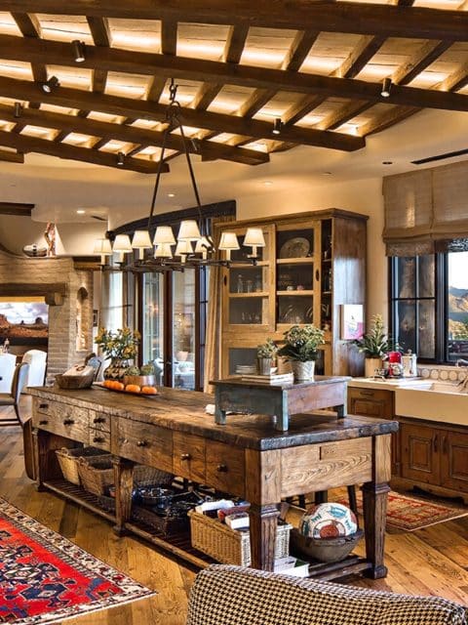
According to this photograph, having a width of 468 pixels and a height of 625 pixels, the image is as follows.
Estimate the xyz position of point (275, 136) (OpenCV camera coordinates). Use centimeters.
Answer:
(31, -131, 573)

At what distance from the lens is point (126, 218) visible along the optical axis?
32.9 ft

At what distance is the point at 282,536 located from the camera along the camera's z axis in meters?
3.70

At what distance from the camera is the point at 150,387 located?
17.1 feet

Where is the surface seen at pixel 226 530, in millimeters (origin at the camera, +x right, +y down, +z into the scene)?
(-36, 1086, 3834)

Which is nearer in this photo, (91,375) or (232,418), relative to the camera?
(232,418)

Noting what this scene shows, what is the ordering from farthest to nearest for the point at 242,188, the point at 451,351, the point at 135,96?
1. the point at 242,188
2. the point at 451,351
3. the point at 135,96

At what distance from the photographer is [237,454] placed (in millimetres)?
3596

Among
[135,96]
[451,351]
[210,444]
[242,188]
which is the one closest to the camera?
[210,444]

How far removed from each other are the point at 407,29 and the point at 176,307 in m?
5.99

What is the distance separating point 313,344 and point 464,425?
2.12m

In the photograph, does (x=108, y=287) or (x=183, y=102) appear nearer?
(x=183, y=102)

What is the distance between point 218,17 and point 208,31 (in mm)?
718

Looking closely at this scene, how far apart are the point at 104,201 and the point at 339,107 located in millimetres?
3904

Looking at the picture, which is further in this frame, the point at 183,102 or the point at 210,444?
the point at 183,102

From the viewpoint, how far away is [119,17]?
3.42 m

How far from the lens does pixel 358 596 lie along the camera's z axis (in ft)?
4.60

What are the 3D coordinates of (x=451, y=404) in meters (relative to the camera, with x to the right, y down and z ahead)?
(1.56, 0.66, 5.52)

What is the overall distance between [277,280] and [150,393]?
2.28 metres

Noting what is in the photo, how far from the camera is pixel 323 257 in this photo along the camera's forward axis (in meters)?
6.67

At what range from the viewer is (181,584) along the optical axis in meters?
3.88

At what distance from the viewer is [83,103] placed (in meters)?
5.16

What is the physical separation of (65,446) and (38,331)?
9473mm
